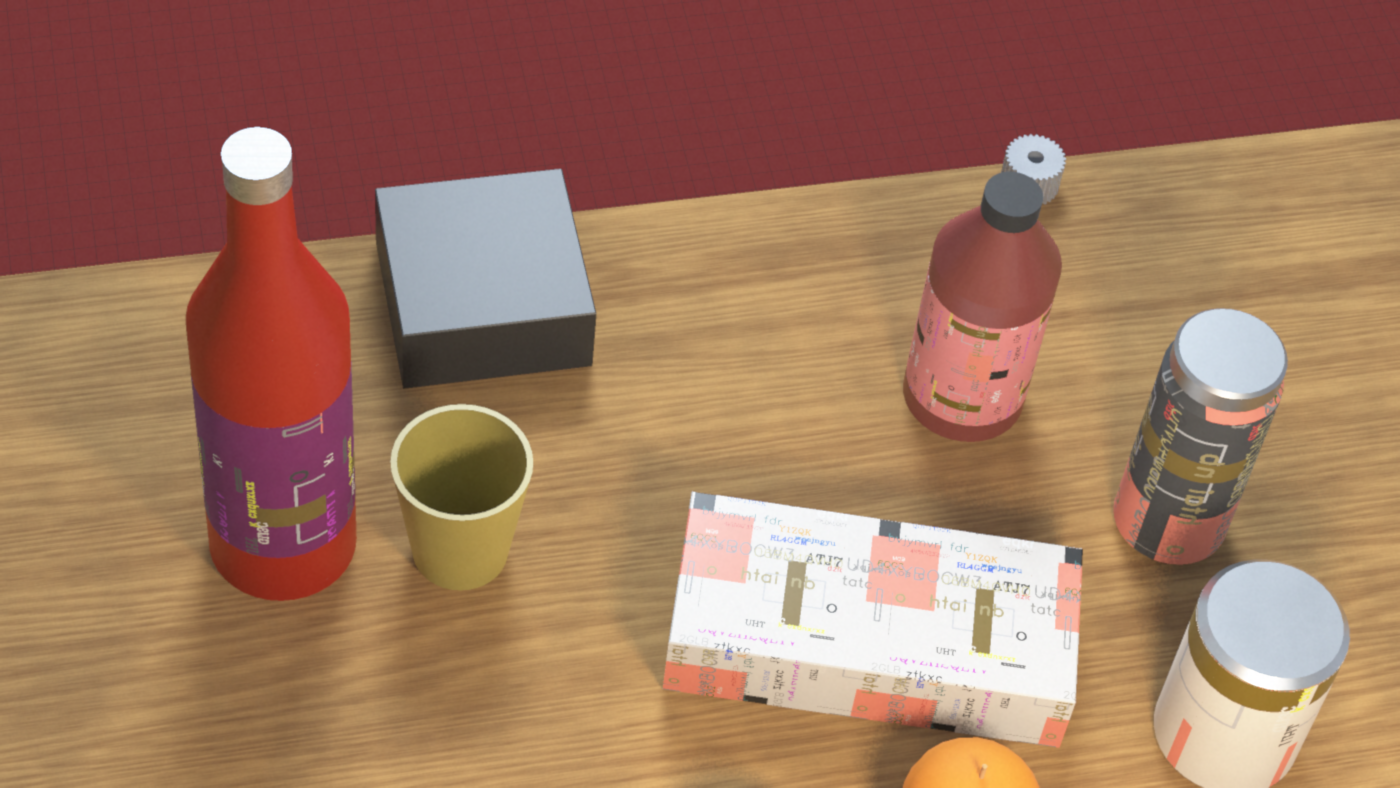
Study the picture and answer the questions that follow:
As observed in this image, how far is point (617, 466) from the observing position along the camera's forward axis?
152.6cm

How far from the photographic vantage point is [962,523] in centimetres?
152.2

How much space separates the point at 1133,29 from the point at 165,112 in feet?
3.231

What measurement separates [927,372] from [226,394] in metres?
0.397

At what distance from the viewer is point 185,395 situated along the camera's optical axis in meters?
1.532

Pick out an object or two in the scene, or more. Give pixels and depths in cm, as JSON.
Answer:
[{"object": "box", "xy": [876, 620], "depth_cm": 142.7}, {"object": "jar", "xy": [1200, 435], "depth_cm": 142.1}]

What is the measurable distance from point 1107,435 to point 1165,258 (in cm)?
13.6

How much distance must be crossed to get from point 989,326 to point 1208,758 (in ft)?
0.807

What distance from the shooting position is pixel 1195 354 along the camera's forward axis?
140.9 cm

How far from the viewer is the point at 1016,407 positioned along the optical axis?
1547 millimetres

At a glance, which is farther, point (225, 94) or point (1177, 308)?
point (225, 94)

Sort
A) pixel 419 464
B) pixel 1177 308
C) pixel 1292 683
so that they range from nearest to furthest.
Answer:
1. pixel 1292 683
2. pixel 419 464
3. pixel 1177 308

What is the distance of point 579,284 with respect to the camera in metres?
1.538

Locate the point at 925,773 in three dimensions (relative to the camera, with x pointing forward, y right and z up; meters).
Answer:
(1.367, 0.108, -0.182)

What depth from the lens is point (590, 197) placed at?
2.747 meters

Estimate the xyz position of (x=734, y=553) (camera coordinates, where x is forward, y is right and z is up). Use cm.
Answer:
(144.4, 1.7, -8.1)

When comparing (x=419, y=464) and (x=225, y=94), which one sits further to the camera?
(x=225, y=94)

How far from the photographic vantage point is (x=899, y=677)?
140.9cm
